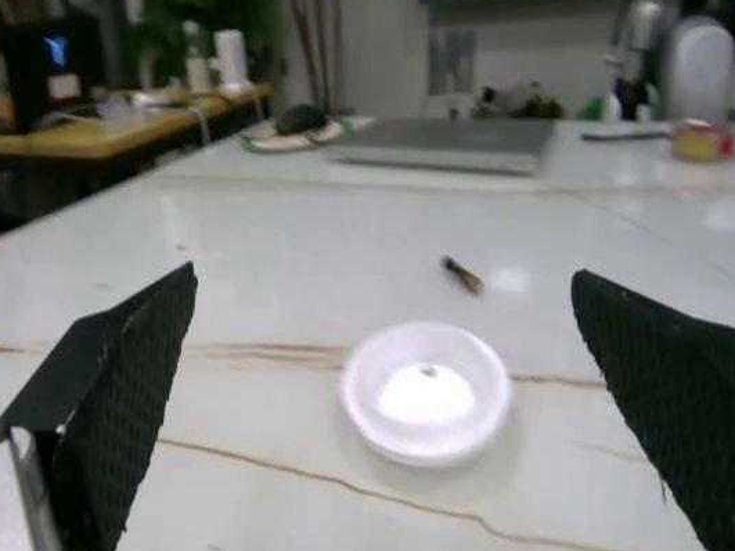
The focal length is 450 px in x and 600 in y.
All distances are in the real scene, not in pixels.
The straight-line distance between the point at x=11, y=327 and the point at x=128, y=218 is 0.216 meters.
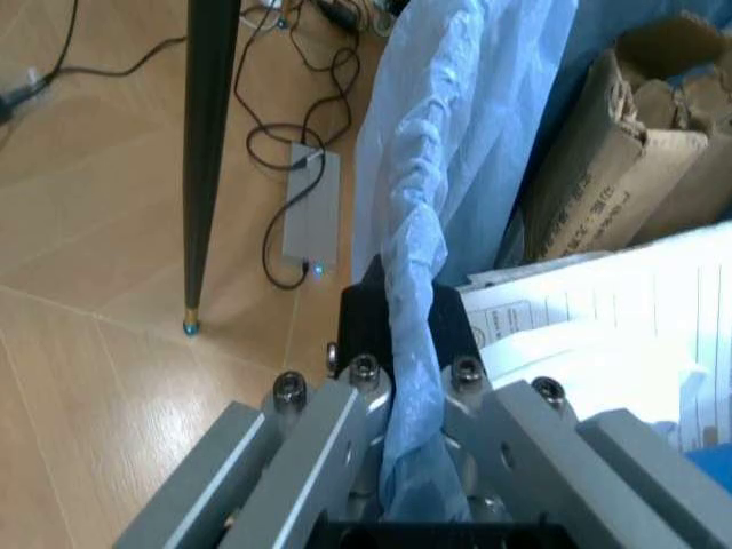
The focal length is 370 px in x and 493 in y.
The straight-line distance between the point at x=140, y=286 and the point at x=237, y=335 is 0.214 meters.
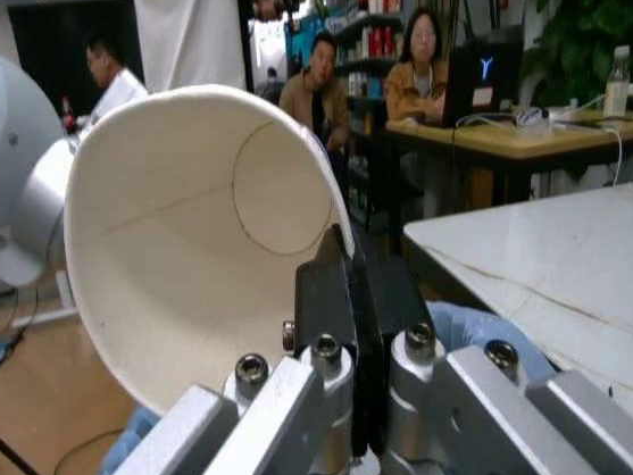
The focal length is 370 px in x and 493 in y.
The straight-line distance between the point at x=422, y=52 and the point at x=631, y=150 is 1.052 meters.
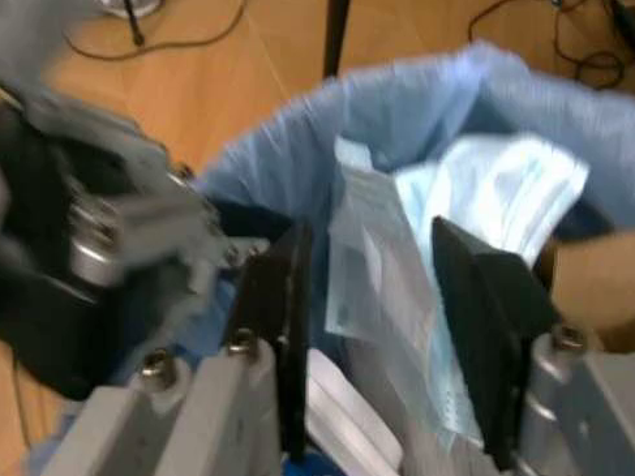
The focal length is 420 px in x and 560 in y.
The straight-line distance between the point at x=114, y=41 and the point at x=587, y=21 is 1.382 meters.
